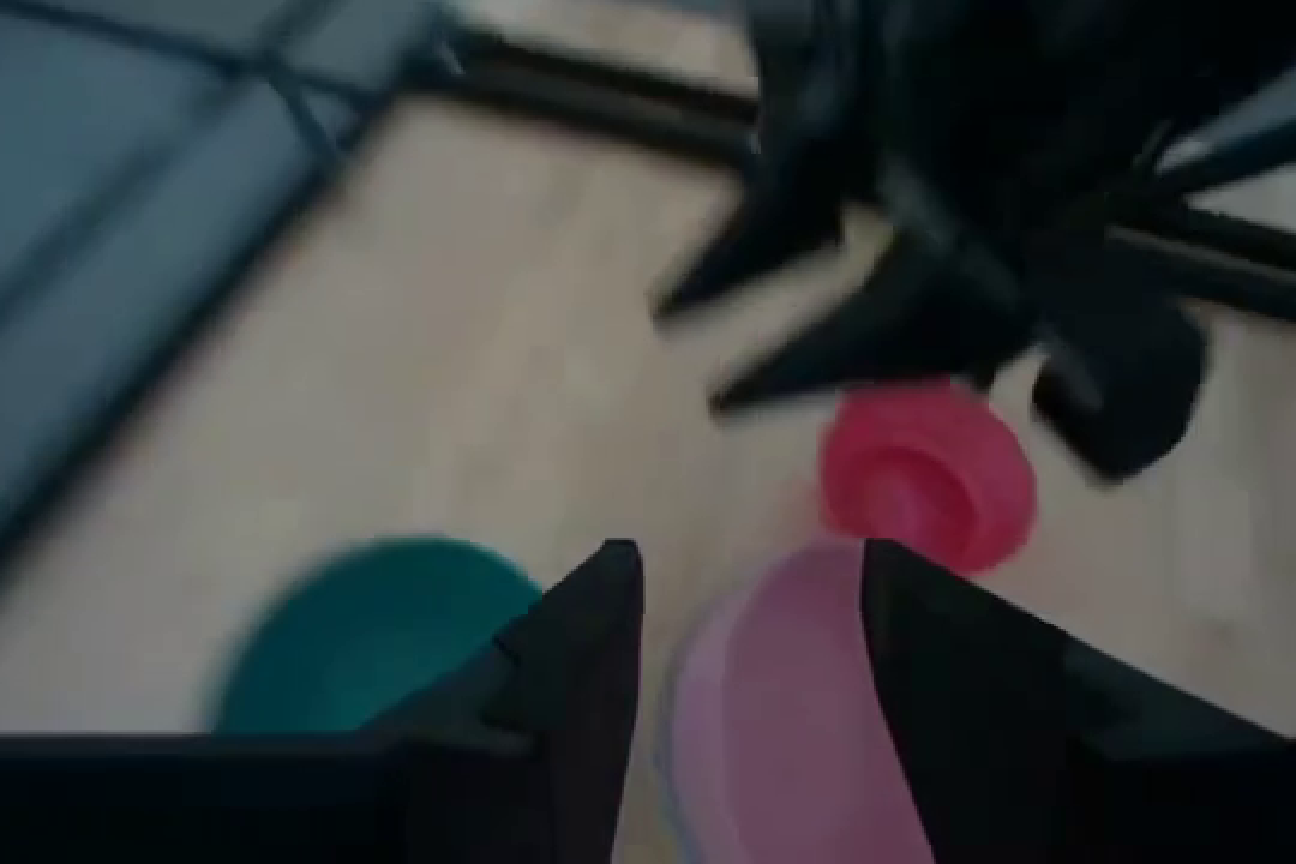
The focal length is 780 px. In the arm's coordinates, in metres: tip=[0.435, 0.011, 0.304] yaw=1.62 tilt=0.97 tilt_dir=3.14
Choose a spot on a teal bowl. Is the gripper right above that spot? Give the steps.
Teal bowl: at (402, 608)
Spot straight below the gripper: (667, 860)
Gap right in the picture ≈ -0.130 m
Gap up in the picture ≈ 0.102 m
Picture right, in the arm's axes = (cos(yaw), sin(yaw)) = (cos(1.62), sin(1.62)) = (-0.049, 0.999)
Picture up, in the arm's axes = (-sin(yaw), cos(yaw)) = (-0.999, -0.049)
Move = gap right · picture right + gap up · picture up = -0.130 · (-0.049, 0.999) + 0.102 · (-0.999, -0.049) = (-0.096, -0.135) m
New position = tip + move = (0.435, 0.011) + (-0.096, -0.135) = (0.339, -0.124) m
Distance to move = √((-0.096)² + (-0.135)²) = 0.166 m
Lined up (within 0.02 m)? 0.166 ≥ 0.02, so no
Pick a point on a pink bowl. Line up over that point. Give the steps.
Pink bowl: at (925, 459)
Spot straight below the gripper: (667, 860)
Gap right in the picture ≈ 0.155 m
Gap up in the picture ≈ 0.217 m
Picture right, in the arm's axes = (cos(yaw), sin(yaw)) = (cos(1.62), sin(1.62)) = (-0.049, 0.999)
Picture up, in the arm's axes = (-sin(yaw), cos(yaw)) = (-0.999, -0.049)
Move = gap right · picture right + gap up · picture up = 0.155 · (-0.049, 0.999) + 0.217 · (-0.999, -0.049) = (-0.224, 0.144) m
New position = tip + move = (0.435, 0.011) + (-0.224, 0.144) = (0.211, 0.155) m
Distance to move = √((-0.224)² + 0.144²) = 0.266 m
Lined up before the move (within 0.02 m)? 0.266 ≥ 0.02, so no
